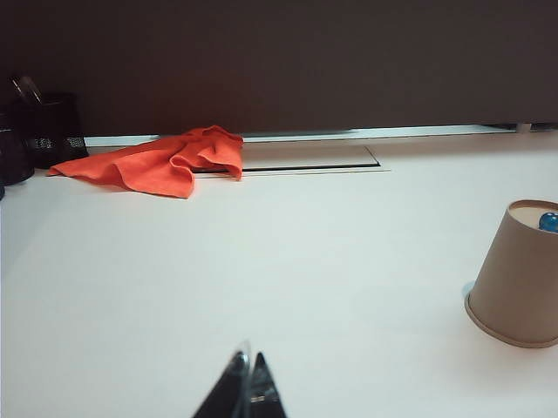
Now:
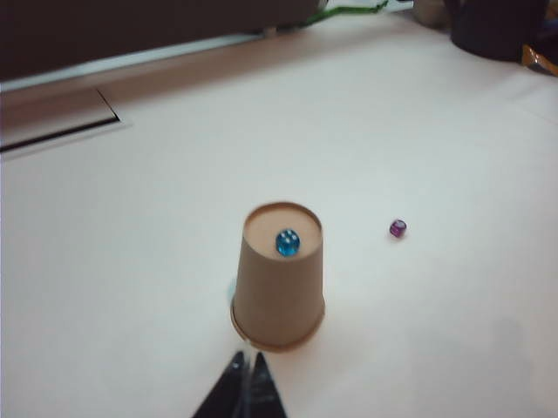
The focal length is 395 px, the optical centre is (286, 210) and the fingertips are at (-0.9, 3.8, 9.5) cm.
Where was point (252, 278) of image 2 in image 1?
[508, 254]
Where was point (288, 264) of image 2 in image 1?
[553, 236]
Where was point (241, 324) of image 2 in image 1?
[477, 310]
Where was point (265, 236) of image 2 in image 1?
[529, 218]
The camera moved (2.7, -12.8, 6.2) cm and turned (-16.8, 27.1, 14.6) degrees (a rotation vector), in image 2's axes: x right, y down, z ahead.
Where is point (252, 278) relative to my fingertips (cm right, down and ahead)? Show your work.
In image 1: (508, 254)
Lens distortion: small
Without the rotation = (508, 254) rotated by (16.8, -27.1, -14.6) degrees = (294, 109)
Parallax in y = 109 - 278 = -169 px
Pixels from centre = 109 - 210 = -101 px
Depth = (focal length * move down - pixels from centre * move ahead) / parallax = (395 * (-12.8) - (-101) * 6.2) / (-169) = (-5056 - (-626.2)) / (-169) = -4429.8 / (-169) = 26.2 cm
Right of the camera = (x - centre x) * depth / focal length = (252 - 286) * 26.2 / 395 = -2.3 cm
Down from the camera = (y - centre y) * depth / focal length = (278 - 210) * 26.2 / 395 = 4.5 cm
From the fingertips = (right, down, depth) - fingertips = (-2.3, 4.5, 26.2) - (-0.9, 3.8, 9.5) = (-1.4, 0.7, 16.7) cm
Is that point where the fingertips would close? no
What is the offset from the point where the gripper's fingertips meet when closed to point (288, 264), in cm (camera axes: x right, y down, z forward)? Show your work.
In image 1: (553, 236)
Lens distortion: small
Without the rotation = (553, 236) rotated by (16.8, -27.1, -14.6) degrees = (325, 85)
Parallax in y = 85 - 264 = -179 px
Pixels from centre = 85 - 210 = -125 px
Depth = (focal length * move down - pixels from centre * move ahead) / parallax = (395 * (-12.8) - (-125) * 6.2) / (-179) = (-5056 - (-775)) / (-179) = -4281 / (-179) = 23.9 cm
Right of the camera = (x - centre x) * depth / focal length = (288 - 286) * 23.9 / 395 = 0.1 cm
Down from the camera = (y - centre y) * depth / focal length = (264 - 210) * 23.9 / 395 = 3.3 cm
From the fingertips = (right, down, depth) - fingertips = (0.1, 3.3, 23.9) - (-0.9, 3.8, 9.5) = (1.0, -0.5, 14.4) cm
Is that point where the fingertips would close? no
